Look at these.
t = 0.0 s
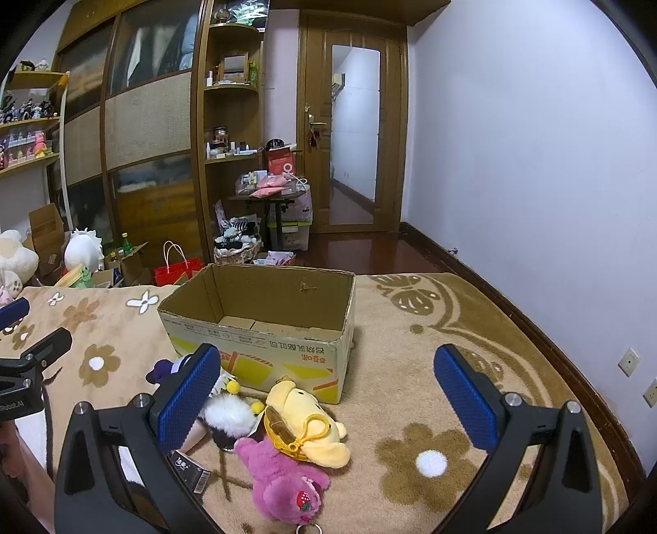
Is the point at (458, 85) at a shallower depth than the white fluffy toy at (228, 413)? no
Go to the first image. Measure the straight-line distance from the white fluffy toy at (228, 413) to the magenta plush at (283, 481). ~9.5 centimeters
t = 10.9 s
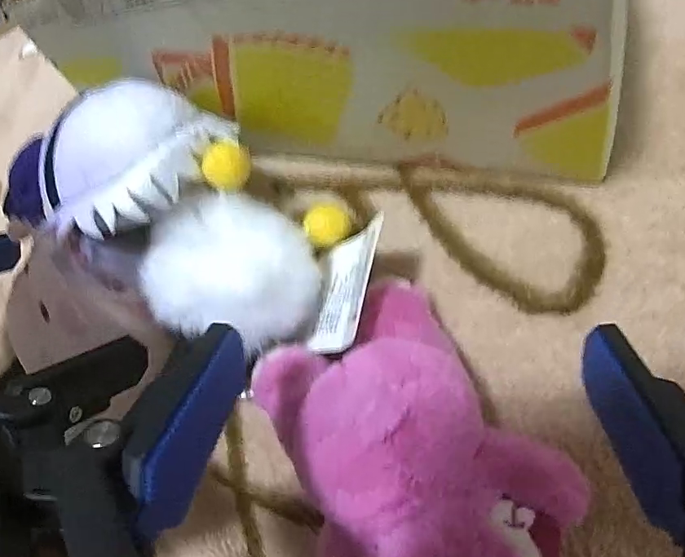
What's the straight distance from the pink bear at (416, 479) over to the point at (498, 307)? ~6.6 centimeters
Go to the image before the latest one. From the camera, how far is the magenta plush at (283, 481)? ~16.8 centimeters
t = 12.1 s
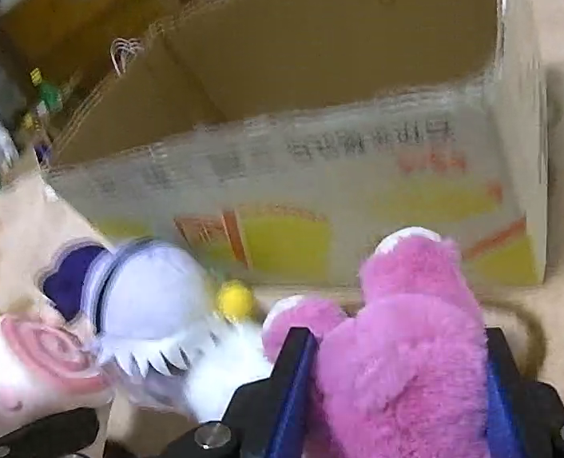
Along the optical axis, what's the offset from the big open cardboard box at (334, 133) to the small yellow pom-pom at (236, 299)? ~5.6 centimeters
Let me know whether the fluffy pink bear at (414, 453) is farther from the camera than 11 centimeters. no
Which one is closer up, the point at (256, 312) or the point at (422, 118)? the point at (422, 118)
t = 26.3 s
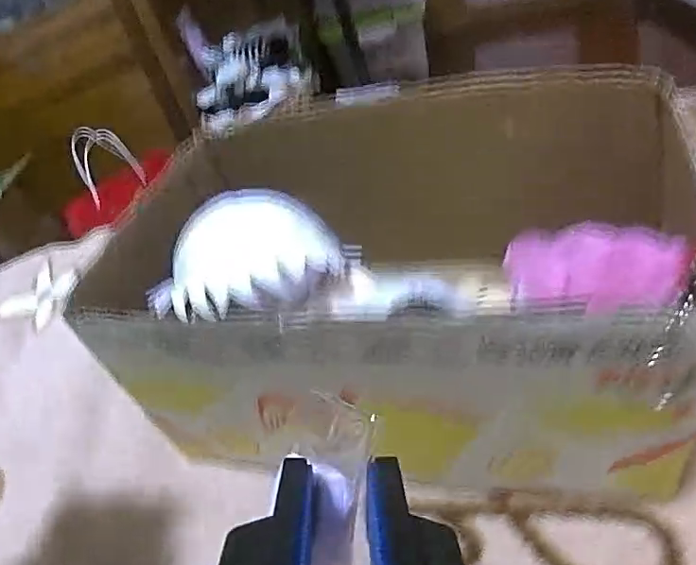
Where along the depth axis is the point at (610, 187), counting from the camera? ~26.6 centimeters
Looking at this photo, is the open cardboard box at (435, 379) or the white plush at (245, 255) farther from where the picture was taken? the white plush
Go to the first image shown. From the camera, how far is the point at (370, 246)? ~197.7 centimeters
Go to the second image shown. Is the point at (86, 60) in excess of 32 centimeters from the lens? no
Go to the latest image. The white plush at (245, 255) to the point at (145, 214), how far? ~10.5 centimeters
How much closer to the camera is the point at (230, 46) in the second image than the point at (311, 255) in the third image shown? 7.3 centimeters
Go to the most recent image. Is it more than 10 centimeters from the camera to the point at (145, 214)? yes
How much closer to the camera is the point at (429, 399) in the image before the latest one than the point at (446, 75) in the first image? 111.2 centimeters
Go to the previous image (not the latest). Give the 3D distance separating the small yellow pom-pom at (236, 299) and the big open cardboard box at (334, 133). ~8.9 centimeters
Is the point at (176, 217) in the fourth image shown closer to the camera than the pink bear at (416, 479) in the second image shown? no
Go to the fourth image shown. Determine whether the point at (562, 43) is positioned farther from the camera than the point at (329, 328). yes
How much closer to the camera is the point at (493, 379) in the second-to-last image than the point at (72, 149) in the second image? 5.3 centimeters
